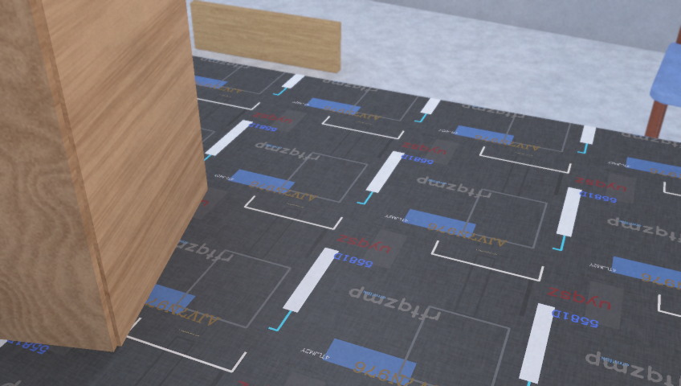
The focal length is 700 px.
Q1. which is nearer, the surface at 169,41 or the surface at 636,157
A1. The surface at 169,41

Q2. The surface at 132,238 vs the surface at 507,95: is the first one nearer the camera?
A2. Yes

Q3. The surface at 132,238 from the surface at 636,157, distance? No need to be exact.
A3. 56 centimeters

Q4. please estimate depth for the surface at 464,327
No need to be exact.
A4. 56 centimeters

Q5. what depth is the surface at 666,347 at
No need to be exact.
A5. 54 centimeters

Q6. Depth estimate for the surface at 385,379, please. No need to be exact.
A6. 51 centimeters

